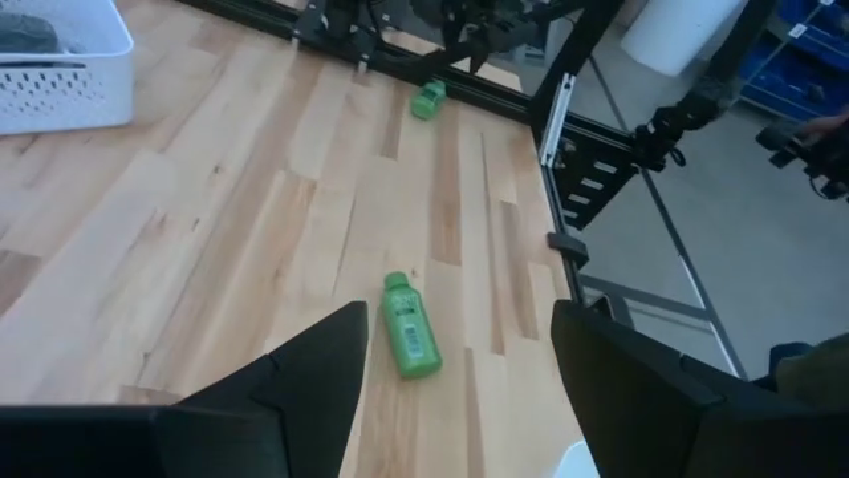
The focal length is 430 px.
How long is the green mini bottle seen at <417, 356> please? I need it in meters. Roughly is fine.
~0.10 meters
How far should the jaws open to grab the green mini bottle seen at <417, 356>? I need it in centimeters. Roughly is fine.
~4 centimeters
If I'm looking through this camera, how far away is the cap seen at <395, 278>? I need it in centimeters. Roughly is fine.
~42 centimeters
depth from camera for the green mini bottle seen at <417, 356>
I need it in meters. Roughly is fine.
~0.37 meters
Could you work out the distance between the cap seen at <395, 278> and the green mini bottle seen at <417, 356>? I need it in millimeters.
~82 millimeters
